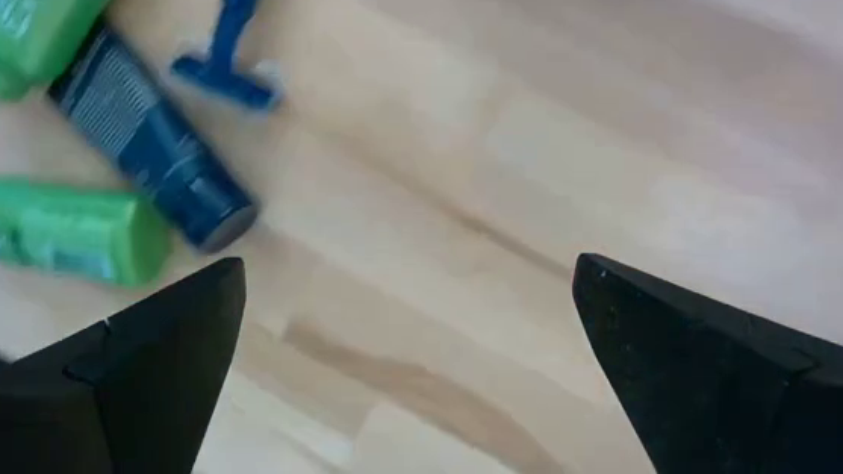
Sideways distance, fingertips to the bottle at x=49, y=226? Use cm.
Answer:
13.7cm left
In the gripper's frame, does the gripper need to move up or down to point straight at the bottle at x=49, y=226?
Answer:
down
